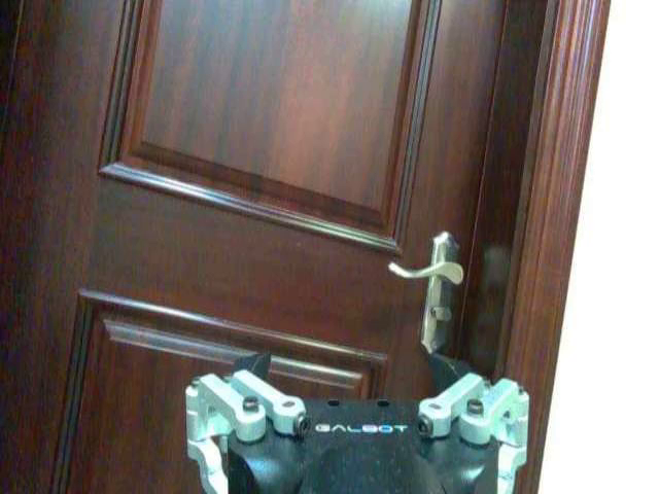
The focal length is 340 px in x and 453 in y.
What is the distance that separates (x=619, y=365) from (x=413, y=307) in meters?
0.302

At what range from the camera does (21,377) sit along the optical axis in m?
0.443

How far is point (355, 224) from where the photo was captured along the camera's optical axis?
52.3 cm

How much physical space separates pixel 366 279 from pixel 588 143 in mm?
335

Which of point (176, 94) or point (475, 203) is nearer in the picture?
point (176, 94)

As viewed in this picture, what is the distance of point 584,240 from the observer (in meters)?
0.474

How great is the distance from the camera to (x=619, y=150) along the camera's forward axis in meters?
0.479

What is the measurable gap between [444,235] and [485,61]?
0.228 meters

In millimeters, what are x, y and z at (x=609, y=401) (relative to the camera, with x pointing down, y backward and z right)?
(165, -485, 404)

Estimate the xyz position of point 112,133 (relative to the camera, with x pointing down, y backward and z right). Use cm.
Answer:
(-12.1, -45.1, -29.9)

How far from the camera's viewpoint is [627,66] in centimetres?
47.8

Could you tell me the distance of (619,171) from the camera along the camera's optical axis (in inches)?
18.89

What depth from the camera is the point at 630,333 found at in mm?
487

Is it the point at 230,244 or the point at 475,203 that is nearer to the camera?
the point at 230,244

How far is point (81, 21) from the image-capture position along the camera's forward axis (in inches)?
17.28

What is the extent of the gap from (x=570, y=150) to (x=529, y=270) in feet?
0.437

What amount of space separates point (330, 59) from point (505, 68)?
282 millimetres

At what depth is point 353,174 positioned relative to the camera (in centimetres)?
51.9

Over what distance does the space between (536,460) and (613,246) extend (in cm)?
25.8

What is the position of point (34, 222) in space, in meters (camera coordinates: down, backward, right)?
(-0.029, -0.438, -0.394)
